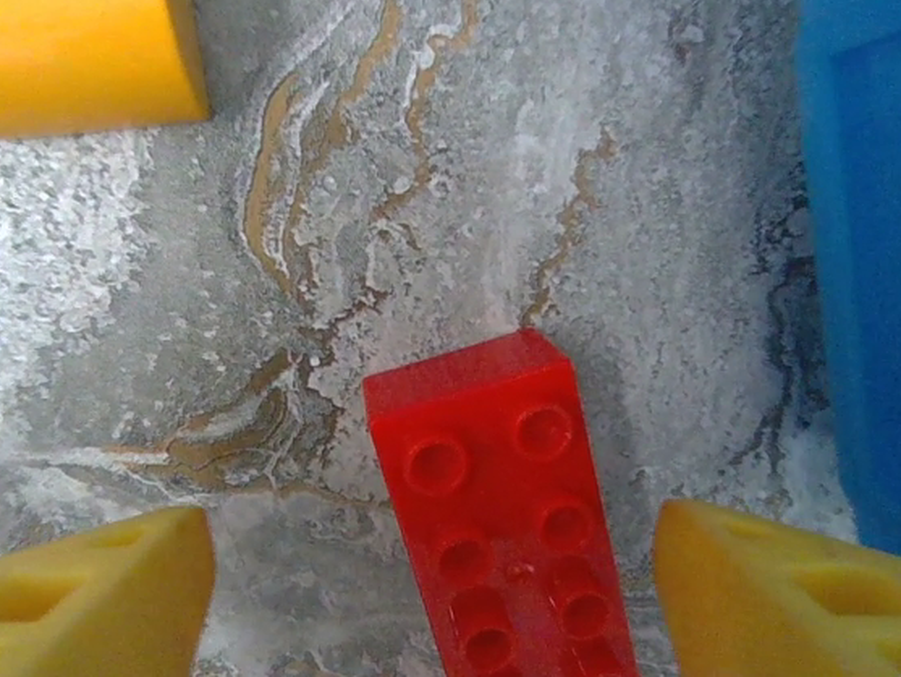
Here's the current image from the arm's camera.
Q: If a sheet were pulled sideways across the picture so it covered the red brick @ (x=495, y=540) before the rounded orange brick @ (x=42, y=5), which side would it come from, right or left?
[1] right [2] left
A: 1
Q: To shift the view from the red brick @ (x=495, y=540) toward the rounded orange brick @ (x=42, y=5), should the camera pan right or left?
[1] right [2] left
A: 2
